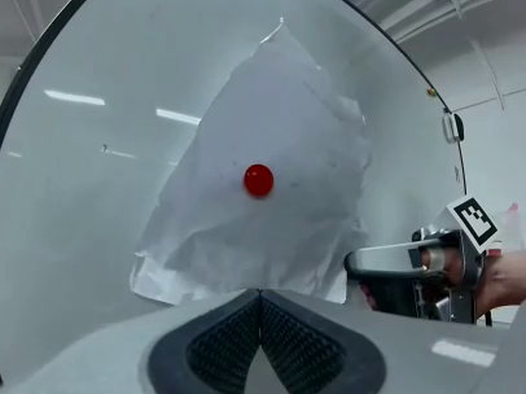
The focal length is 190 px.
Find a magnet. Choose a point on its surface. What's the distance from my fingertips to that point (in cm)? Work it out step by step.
Where the fingertips would meet: at (272, 285), depth ≈ 11.0 cm
Magnet: at (257, 179), depth ≈ 18.5 cm
Forward = object depth - fingertip depth = 18.5 - 11.0 = 7.5 cm
Right of the fingertips ≈ -1.0 cm
Down from the fingertips ≈ -6.9 cm
Total distance = sqrt(forward^2 + right^2 + down^2) = sqrt(7.5^2 + (-1.0)^2 + (-6.9)^2) = 10.2 cm
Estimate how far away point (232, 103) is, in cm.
18.7
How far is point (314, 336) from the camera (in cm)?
6.3
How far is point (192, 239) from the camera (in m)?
0.153
